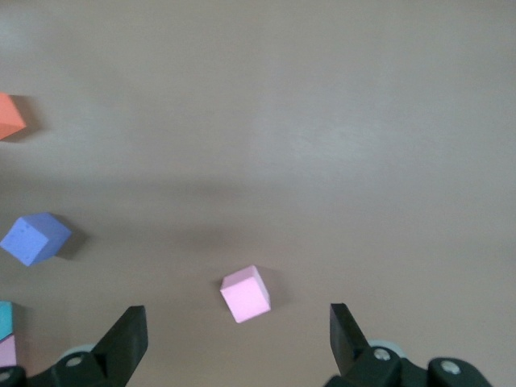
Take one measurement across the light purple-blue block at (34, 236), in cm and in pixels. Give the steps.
Physical size ~ 8.6 cm
Endpoints: (15, 222), (56, 253)
Size in the image = sqrt((56 - 15)**2 + (253 - 222)**2) = 51 px
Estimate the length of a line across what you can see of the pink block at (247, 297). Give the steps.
Physical size ~ 7.9 cm
Endpoints: (236, 272), (255, 316)
Size in the image = sqrt((255 - 236)**2 + (316 - 272)**2) = 48 px
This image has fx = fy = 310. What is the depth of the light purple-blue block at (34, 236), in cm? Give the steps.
Distance from the camera = focal length * physical size / size in the image = 310 * 8.6 / 51 = 52.3 cm
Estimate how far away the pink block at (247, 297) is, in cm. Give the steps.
Distance from the camera = focal length * physical size / size in the image = 310 * 7.9 / 48 = 51.0 cm
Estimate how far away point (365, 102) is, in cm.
52.7
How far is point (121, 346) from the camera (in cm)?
12.1
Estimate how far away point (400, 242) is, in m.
0.549
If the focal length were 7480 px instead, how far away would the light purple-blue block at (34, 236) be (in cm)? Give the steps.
Distance from the camera = focal length * physical size / size in the image = 7480 * 8.6 / 51 = 1261.3 cm
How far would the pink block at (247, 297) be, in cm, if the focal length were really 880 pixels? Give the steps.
Distance from the camera = focal length * physical size / size in the image = 880 * 7.9 / 48 = 144.8 cm
